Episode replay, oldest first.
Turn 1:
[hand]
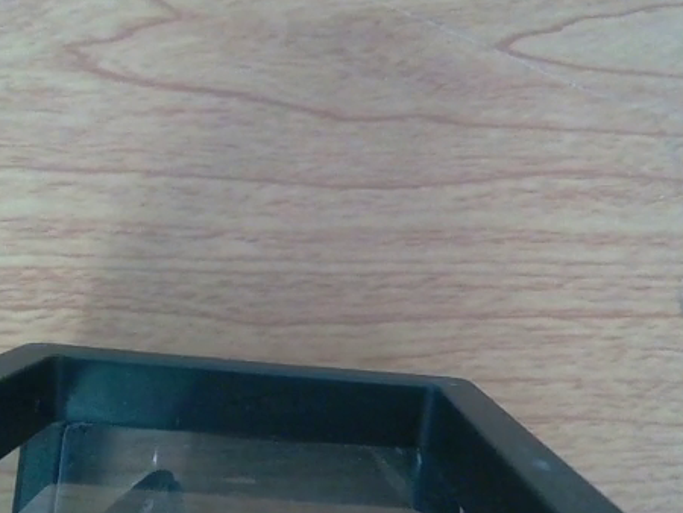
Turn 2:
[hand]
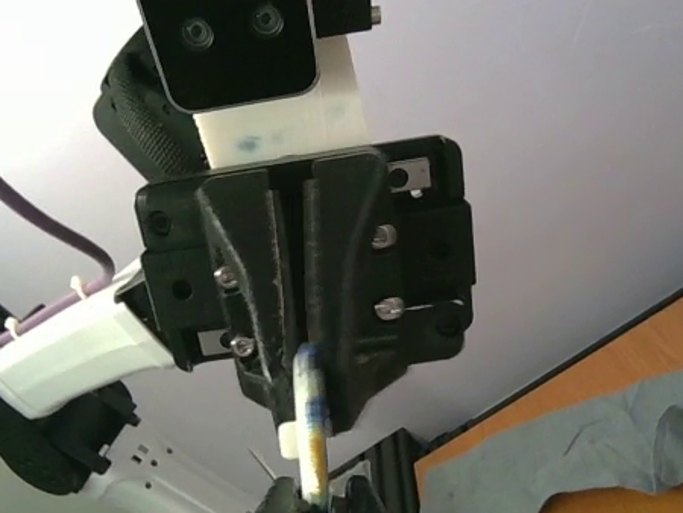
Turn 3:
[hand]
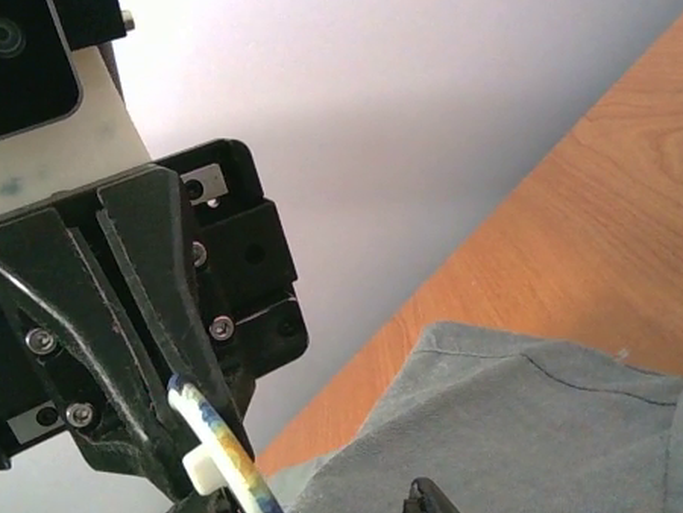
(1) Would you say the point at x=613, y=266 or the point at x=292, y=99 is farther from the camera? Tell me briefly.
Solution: The point at x=292, y=99, it's more distant.
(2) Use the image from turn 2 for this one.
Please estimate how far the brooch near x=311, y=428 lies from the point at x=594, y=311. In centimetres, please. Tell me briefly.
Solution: Straight line: 75.2 cm.
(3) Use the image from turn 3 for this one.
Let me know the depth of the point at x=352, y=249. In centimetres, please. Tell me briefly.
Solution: Its depth is about 54.5 cm.
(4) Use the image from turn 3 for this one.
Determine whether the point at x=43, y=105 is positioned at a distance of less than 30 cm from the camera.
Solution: yes
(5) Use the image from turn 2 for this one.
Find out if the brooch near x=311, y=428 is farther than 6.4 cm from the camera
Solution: yes
